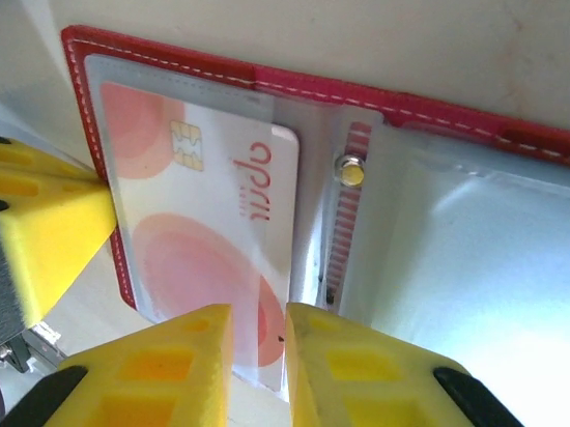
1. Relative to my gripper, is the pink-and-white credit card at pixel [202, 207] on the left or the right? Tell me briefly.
Easy: left.
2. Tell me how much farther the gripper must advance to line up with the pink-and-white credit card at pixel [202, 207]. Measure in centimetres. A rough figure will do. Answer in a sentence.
I'd say 2 cm.
